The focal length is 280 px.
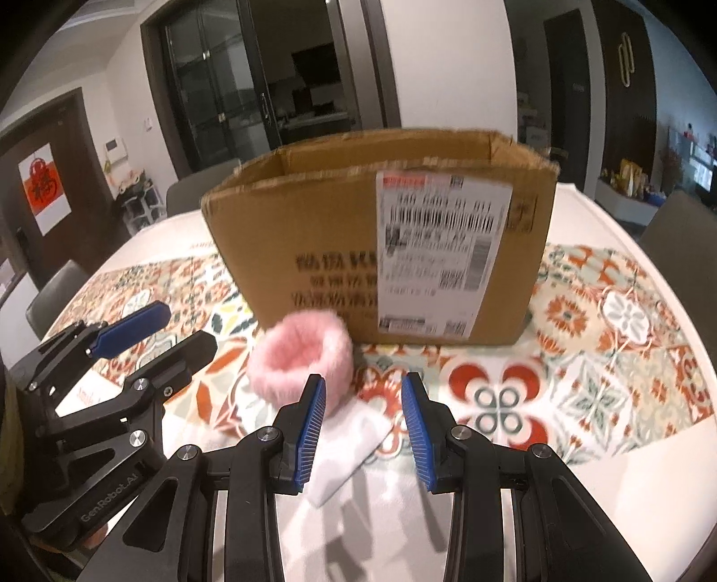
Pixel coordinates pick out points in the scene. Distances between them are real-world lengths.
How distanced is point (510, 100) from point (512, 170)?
4.396 ft

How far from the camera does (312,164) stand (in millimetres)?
261

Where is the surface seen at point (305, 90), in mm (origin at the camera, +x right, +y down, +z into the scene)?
(-740, -2820, 2688)

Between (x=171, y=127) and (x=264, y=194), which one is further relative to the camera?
(x=171, y=127)

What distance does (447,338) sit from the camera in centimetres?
21.1

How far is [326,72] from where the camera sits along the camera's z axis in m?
2.47

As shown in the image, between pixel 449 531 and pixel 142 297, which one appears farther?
pixel 142 297

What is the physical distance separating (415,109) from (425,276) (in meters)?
1.28

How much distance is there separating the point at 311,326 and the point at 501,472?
6.30 inches

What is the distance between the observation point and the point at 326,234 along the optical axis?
0.528ft

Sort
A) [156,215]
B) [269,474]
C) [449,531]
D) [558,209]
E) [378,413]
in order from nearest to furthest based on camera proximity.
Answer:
[269,474] → [449,531] → [378,413] → [558,209] → [156,215]

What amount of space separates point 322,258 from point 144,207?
2.14 metres

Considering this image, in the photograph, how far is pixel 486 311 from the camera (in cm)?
18.4

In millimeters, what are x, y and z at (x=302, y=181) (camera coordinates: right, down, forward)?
(-33, -70, 137)

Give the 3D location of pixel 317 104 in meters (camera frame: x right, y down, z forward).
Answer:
(-0.589, -2.629, 2.826)

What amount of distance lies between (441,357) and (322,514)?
0.15m

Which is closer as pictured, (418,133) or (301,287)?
(301,287)

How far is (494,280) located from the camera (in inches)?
6.43

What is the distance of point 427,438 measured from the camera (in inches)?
3.10

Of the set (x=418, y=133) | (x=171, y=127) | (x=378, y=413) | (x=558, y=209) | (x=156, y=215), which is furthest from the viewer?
(x=156, y=215)

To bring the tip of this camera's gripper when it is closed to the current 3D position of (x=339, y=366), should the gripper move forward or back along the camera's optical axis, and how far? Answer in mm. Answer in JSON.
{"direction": "forward", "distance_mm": 44}

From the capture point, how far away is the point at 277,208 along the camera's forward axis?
0.15 meters

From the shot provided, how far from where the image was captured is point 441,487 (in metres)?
0.07

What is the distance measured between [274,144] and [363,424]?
1664 mm

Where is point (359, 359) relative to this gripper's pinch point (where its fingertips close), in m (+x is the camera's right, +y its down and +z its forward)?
(-0.004, 0.006, 0.099)

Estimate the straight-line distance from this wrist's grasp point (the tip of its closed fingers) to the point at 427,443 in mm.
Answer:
56

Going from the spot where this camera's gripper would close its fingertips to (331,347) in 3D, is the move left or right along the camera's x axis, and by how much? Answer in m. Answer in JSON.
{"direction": "left", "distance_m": 0.021}
